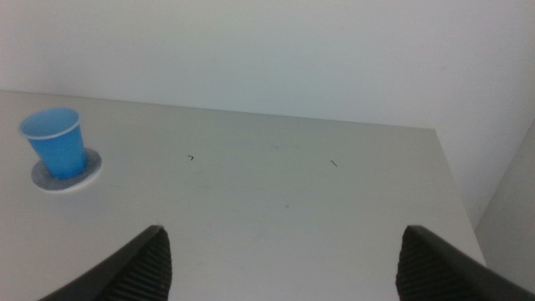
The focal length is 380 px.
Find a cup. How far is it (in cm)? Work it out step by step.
Pixel: (58, 142)
Edge pixels: (46, 109), (60, 178)
Size in pixels = √((60 − 46)² + (178 − 109)²) = 70 px
True size ≈ 9.0 cm
Depth = focal length × true size ÷ size in pixels = 380 × 9.0 ÷ 70 = 48.9 cm
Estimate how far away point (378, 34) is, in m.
0.546
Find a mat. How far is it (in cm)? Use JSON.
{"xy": [61, 182], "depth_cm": 49.3}
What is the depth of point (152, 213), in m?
0.464
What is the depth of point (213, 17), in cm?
55.9
